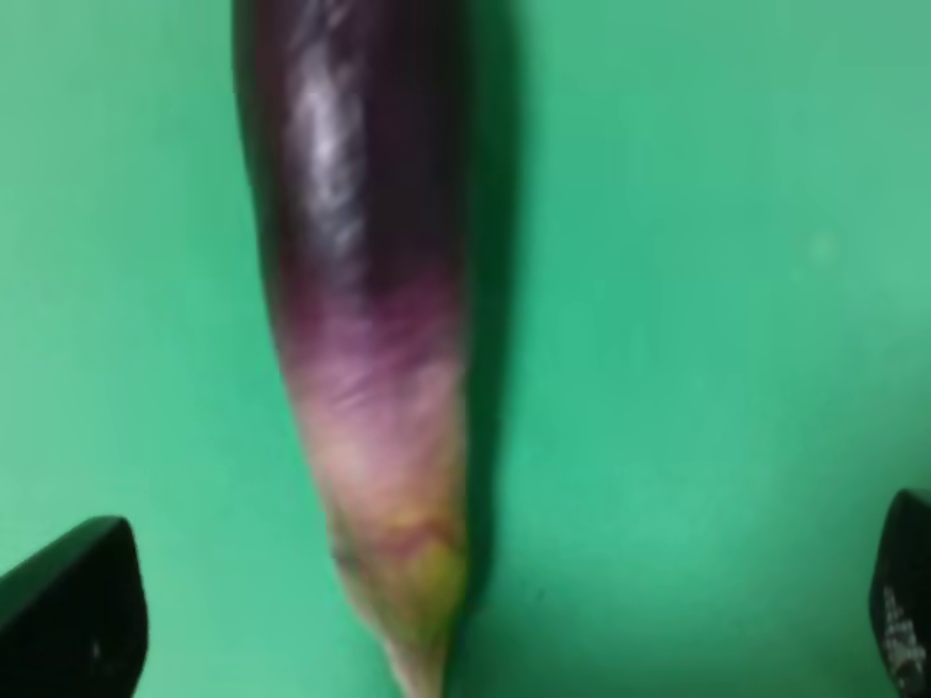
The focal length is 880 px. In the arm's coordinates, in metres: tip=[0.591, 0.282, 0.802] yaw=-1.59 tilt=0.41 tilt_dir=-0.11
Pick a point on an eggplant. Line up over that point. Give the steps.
Eggplant: at (371, 322)
Where the gripper would land: (476, 496)
Offset right in the image ~ -0.020 m
Offset up in the image ~ 0.037 m
Image right, in the arm's axes = (cos(yaw), sin(yaw)) = (cos(-1.59), sin(-1.59)) = (-0.019, -1.000)
Image up, in the arm's axes = (-sin(yaw), cos(yaw)) = (1.000, -0.019)
Move = offset right * image right + offset up * image up = -0.020 * (-0.019, -1.000) + 0.037 * (1.000, -0.019) = (0.037, 0.019) m
New position = tip + move = (0.591, 0.282) + (0.037, 0.019) = (0.628, 0.301) m
Length of the move = sqrt(0.037**2 + 0.019**2) = 0.042 m
Lined up before the move (within 0.02 m)? 0.042 >= 0.02, so no
